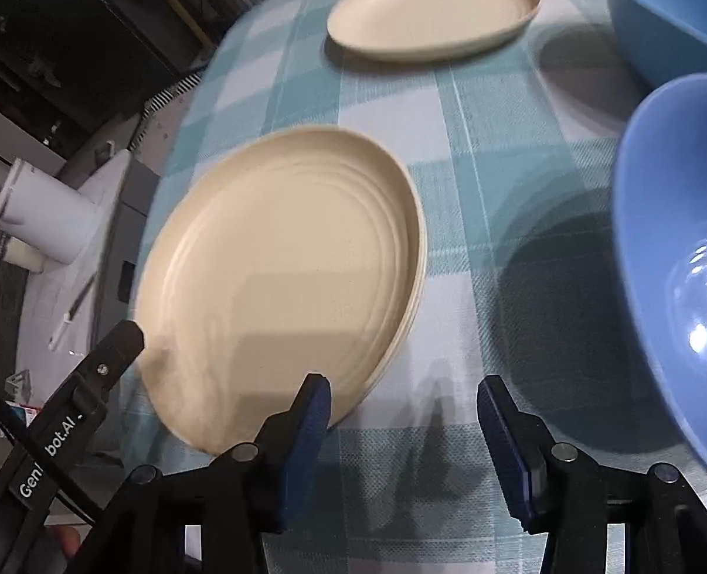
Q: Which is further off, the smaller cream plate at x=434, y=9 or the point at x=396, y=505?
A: The more distant is the smaller cream plate at x=434, y=9.
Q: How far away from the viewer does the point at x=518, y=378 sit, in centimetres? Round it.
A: The point at x=518, y=378 sits about 15 cm away.
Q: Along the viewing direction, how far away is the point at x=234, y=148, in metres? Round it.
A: It's roughly 0.29 m from the lens.
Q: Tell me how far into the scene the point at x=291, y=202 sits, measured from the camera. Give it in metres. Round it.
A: Around 0.22 m.
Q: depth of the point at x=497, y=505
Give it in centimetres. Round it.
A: About 14 cm.
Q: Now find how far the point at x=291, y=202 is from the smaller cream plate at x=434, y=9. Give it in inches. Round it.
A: Close to 10 in.
